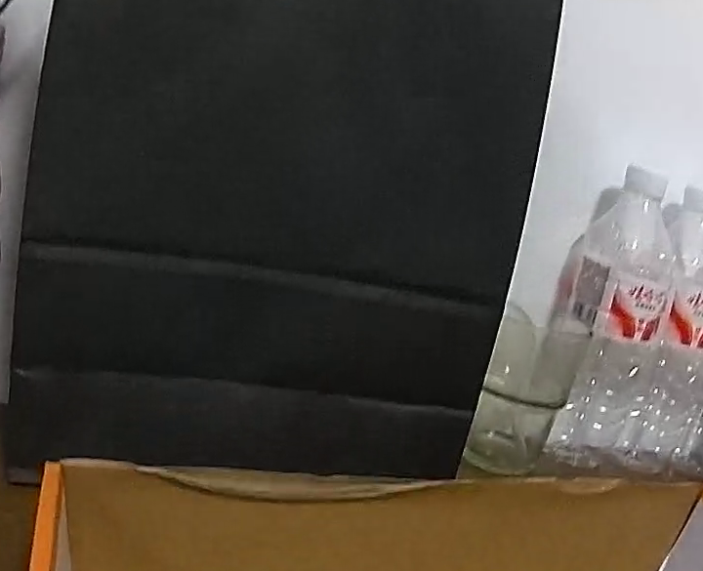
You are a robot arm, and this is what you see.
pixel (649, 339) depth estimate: 51.2 cm
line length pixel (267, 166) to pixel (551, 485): 20.3 cm
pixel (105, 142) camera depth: 33.2 cm
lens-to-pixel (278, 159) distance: 35.7 cm
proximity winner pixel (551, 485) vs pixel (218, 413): pixel (551, 485)
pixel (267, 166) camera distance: 35.7 cm
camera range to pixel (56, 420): 35.0 cm
